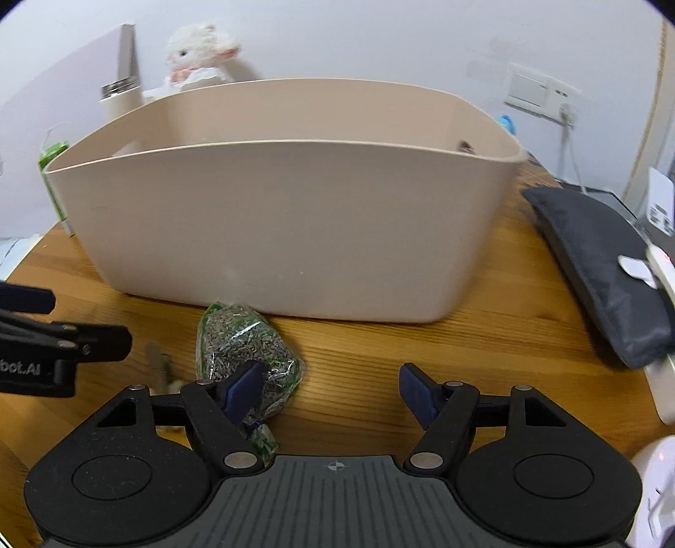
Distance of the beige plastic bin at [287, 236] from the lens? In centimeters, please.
Around 14cm.
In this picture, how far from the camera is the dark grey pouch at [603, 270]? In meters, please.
Around 0.19m.
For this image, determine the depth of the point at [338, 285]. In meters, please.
Around 0.16m.
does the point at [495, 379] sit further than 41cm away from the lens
No.
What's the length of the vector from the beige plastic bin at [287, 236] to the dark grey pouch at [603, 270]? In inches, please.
Around 10in.
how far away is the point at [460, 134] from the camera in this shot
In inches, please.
Around 9in.
